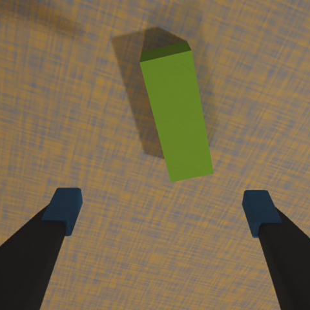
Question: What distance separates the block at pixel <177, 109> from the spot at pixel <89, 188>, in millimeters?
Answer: Around 118 mm.

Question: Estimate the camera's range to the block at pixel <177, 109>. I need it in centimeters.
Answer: It's roughly 21.6 cm from the lens.

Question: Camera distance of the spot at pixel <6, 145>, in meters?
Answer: I'd say 0.267 m.

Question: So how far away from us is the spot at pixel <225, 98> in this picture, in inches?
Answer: It's about 9.7 in away.

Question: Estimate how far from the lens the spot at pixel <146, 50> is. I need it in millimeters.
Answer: 230 mm, roughly.

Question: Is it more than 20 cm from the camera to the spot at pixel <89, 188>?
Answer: yes

